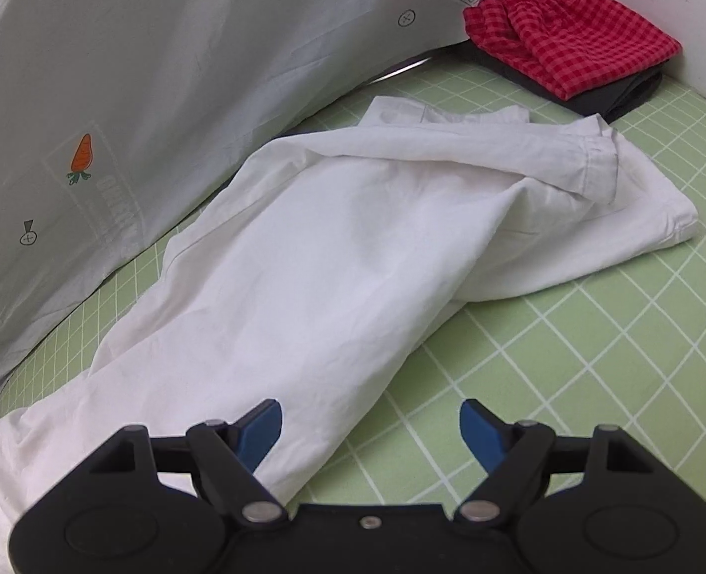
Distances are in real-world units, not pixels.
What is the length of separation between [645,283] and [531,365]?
0.113 m

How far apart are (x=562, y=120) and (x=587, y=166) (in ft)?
0.493

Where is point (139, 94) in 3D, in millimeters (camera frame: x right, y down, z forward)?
(-232, -211, 314)

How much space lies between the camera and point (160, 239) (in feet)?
1.458

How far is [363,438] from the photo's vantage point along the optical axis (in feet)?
0.722

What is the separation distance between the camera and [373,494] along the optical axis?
0.651ft

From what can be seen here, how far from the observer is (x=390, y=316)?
20.9 cm

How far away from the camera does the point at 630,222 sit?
0.230m

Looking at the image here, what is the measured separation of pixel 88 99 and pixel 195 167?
16.5cm

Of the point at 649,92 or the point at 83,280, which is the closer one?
the point at 649,92

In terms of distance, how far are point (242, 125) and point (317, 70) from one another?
0.355 ft

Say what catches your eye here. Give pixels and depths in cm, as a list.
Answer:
- red checked garment (566, 37): 32.3 cm
- grey sheet (142, 92): 31.3 cm

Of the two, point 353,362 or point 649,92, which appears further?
point 649,92

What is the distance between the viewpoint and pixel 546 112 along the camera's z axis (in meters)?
0.347

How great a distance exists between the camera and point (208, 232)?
32.7 centimetres

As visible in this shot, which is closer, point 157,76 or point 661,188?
point 661,188

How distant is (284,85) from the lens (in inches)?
14.92

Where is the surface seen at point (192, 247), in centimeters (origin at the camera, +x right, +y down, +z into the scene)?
(-15.1, -3.9, 32.4)
